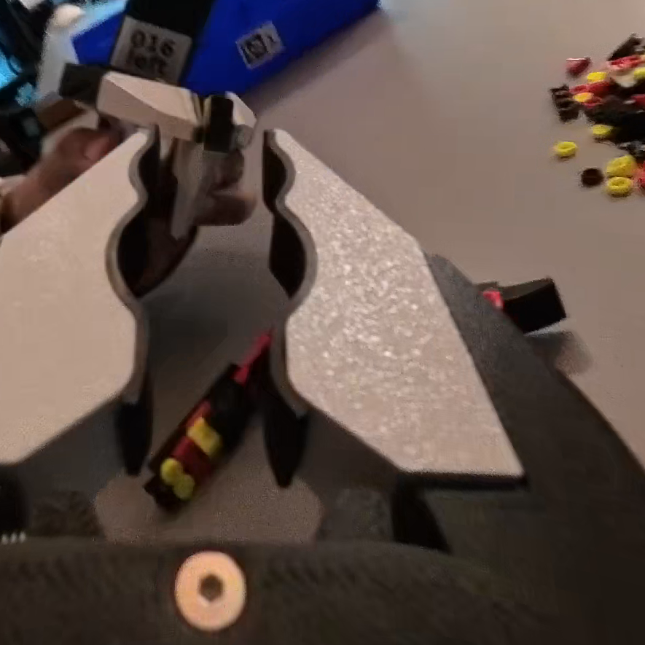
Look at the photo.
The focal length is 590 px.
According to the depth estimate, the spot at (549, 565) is 7 centimetres from the camera.
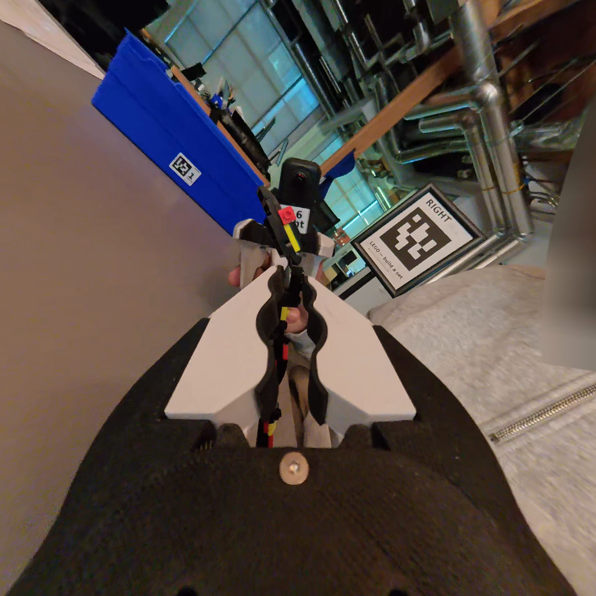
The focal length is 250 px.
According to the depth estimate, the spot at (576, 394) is 20 centimetres from the camera.
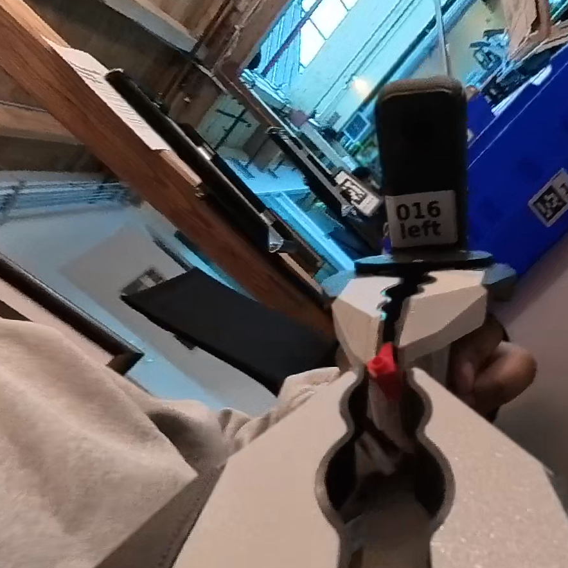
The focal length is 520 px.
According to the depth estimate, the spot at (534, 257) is 46 centimetres from the camera.
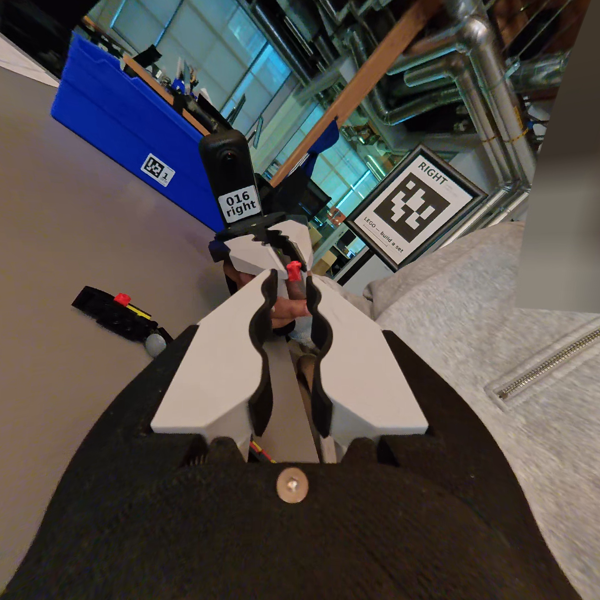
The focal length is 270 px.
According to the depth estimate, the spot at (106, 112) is 36 centimetres from the camera.
